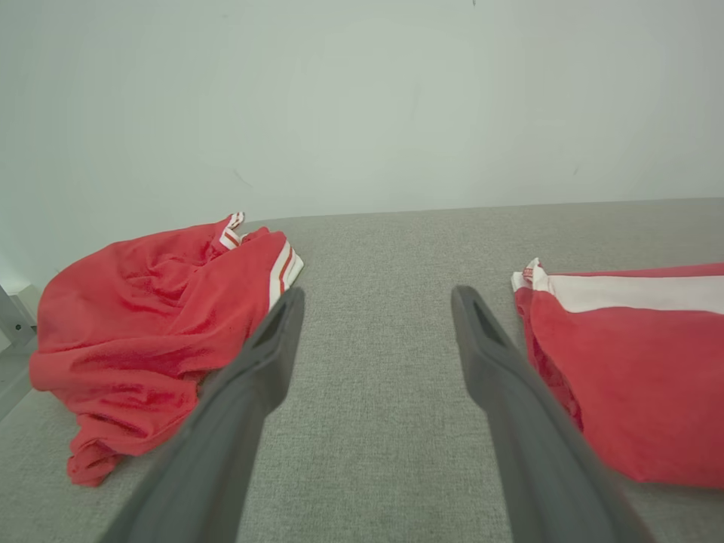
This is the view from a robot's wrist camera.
What distance is the garment at (705, 377) from the camera at in centimetres? Digits only.
Answer:
19.4
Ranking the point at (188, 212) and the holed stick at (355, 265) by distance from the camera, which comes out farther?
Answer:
holed stick not found
Estimate the distance from the camera to the point at (56, 321). Answer in centimetres. Digits only.
Answer:
27.2
